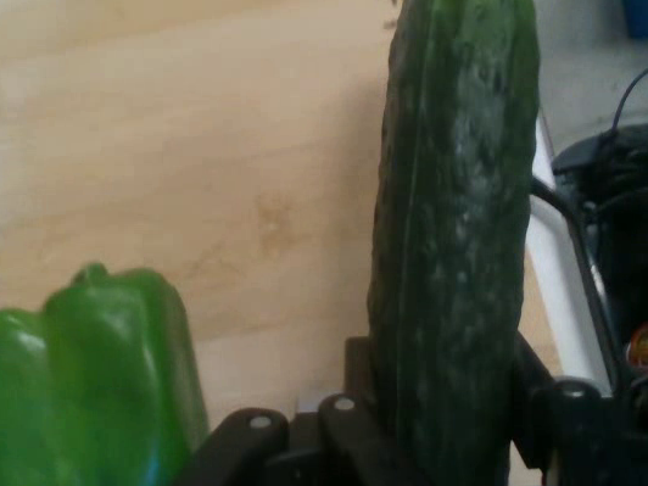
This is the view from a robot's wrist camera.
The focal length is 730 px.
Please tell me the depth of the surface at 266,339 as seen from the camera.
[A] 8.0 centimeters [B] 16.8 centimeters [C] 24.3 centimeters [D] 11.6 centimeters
C

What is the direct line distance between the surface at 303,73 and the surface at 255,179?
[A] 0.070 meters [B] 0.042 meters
B

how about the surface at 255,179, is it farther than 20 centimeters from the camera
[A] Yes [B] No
A

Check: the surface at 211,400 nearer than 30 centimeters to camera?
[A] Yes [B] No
A

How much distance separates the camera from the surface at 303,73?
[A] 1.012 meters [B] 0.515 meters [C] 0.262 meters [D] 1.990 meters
C

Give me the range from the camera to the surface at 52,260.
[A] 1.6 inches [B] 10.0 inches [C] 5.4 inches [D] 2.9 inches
B

